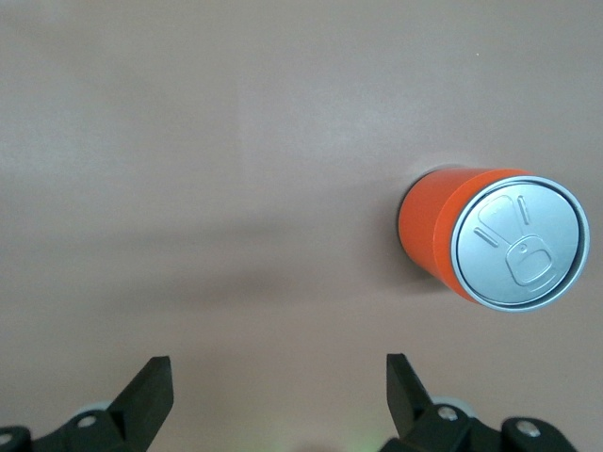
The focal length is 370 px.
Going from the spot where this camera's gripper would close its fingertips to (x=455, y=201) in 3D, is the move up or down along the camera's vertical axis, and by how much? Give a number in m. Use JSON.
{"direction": "up", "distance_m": 0.091}

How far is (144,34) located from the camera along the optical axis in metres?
0.572

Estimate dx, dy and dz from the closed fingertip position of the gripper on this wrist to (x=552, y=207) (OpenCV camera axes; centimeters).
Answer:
(30.0, -8.3, 25.6)

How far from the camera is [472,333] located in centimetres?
66.2

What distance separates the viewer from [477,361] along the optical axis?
67.2cm

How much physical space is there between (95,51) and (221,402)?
25.44 inches

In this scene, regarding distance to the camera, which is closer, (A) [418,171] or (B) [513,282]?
(B) [513,282]

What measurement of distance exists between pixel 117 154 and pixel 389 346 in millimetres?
581

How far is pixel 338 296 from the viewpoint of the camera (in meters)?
0.649

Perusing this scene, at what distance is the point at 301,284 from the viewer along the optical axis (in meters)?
0.645

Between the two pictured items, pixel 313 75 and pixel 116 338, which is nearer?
pixel 313 75

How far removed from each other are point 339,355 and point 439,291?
0.704 ft

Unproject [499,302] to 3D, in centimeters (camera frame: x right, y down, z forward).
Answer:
(23.7, 9.1, 43.7)

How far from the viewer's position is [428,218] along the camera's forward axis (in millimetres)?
494

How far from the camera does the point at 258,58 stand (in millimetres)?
580

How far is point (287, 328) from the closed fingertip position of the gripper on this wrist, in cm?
51.0

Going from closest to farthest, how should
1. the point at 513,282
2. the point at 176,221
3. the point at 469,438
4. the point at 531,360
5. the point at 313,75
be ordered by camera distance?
the point at 469,438
the point at 513,282
the point at 313,75
the point at 176,221
the point at 531,360

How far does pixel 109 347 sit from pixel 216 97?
48.6 centimetres

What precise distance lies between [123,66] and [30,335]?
508 mm

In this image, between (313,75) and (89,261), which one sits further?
(89,261)

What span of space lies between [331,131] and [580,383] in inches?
26.04

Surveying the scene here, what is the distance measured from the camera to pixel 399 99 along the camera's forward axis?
0.592 metres

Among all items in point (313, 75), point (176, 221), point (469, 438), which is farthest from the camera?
point (176, 221)

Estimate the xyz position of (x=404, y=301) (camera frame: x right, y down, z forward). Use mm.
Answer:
(180, 133, 652)

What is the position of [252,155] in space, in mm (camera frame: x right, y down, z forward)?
(-86, -119, 606)

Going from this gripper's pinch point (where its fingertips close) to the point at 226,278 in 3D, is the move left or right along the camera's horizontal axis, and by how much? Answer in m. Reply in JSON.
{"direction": "left", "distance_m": 0.125}

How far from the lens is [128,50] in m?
0.576
